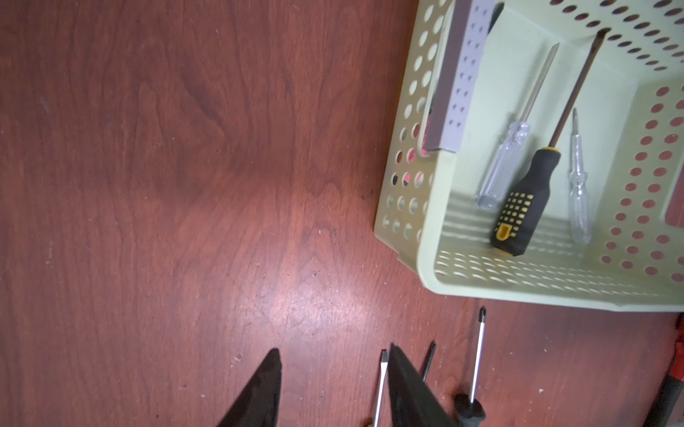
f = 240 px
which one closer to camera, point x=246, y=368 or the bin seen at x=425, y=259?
the bin seen at x=425, y=259
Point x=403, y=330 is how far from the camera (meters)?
about 0.227 metres
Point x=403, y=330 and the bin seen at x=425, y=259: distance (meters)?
about 0.138 metres
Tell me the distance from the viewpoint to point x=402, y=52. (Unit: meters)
about 0.180 metres
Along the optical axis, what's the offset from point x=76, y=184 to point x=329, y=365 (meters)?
about 0.070 metres
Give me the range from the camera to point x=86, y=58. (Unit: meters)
about 0.133 metres
